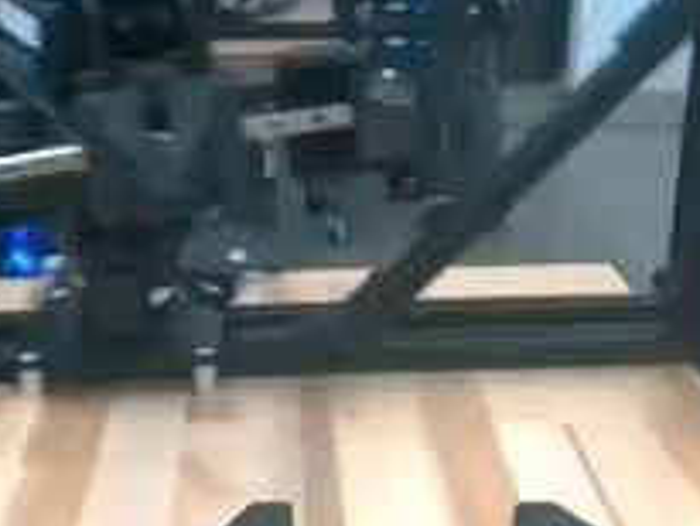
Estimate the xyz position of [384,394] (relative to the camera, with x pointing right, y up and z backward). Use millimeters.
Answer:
(20, -80, -665)

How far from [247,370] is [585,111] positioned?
25.5cm

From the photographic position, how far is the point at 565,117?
0.654 meters

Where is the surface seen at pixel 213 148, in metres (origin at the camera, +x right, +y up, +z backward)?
(-0.060, 0.049, -0.485)

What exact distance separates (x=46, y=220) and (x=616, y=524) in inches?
12.18

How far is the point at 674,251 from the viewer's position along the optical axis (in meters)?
0.694

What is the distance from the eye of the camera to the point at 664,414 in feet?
2.099

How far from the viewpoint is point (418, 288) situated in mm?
688

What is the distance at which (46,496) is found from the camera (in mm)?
554

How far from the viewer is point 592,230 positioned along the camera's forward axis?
293.2cm

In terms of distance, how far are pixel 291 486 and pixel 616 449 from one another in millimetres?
179

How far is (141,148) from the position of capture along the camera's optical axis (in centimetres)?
47.6

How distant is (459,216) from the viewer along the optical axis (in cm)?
67.1

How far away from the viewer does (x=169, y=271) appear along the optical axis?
0.688 metres

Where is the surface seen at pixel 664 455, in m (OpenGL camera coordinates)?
(0.169, -0.105, -0.596)

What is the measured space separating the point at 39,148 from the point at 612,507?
326 mm
